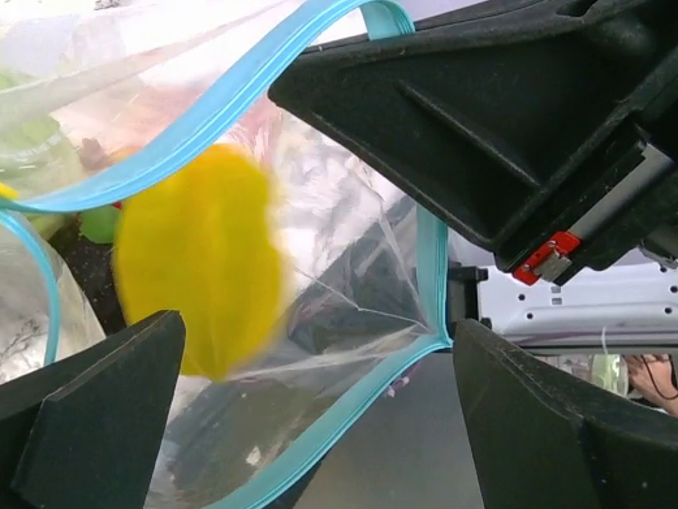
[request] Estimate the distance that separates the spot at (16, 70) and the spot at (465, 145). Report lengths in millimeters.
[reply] Approximately 297 mm.
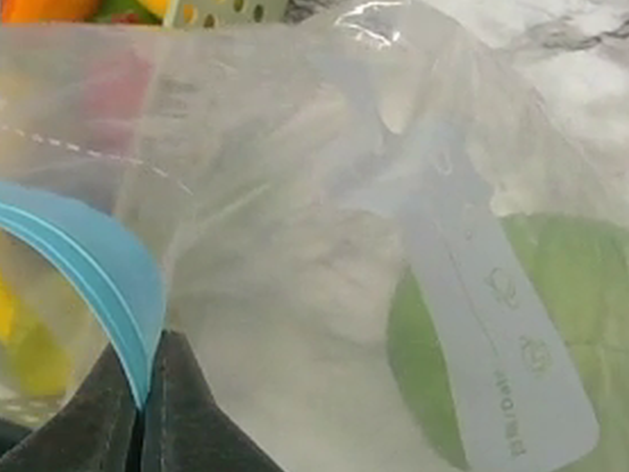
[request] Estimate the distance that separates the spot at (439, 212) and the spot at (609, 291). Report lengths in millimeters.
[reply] Approximately 72 mm.
